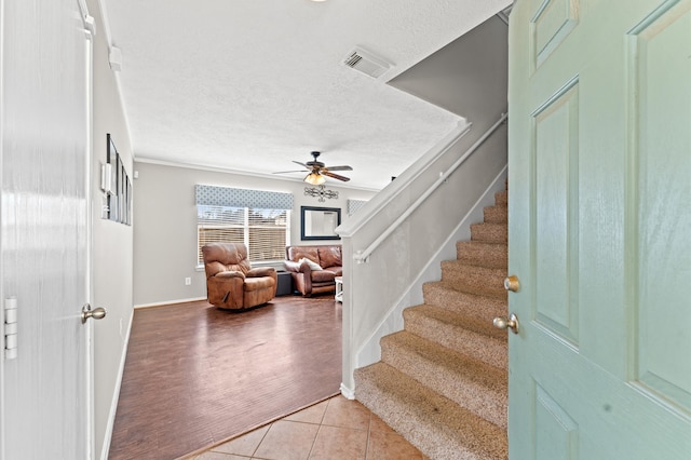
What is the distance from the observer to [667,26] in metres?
0.43

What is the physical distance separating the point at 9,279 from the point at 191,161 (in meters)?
5.01

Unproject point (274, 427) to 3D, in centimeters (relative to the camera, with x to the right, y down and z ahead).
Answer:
(-41, 114, 171)

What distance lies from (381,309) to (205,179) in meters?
4.43

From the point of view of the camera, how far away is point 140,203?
467 cm

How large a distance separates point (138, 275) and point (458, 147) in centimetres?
484

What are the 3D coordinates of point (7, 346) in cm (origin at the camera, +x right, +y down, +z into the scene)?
(-53, 18, 46)

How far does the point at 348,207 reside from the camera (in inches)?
296

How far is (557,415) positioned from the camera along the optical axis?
706mm

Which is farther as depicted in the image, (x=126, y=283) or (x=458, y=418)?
(x=126, y=283)

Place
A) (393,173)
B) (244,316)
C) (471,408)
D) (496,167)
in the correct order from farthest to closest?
(393,173), (244,316), (496,167), (471,408)

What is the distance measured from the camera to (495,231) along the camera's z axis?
245 centimetres

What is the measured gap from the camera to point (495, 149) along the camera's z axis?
294 centimetres

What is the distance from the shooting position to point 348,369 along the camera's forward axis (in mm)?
2023

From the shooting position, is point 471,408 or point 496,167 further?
point 496,167

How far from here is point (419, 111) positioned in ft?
9.96

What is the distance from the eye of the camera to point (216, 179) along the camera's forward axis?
5398 mm

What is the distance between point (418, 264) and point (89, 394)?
197cm

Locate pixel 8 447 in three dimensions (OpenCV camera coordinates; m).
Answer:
(-0.52, 0.34, 0.46)

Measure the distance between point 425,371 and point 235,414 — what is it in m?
1.22

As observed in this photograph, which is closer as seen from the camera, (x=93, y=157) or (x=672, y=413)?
(x=672, y=413)

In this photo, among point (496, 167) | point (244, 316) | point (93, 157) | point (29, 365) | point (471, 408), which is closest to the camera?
point (29, 365)

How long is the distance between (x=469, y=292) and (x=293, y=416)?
1400 millimetres
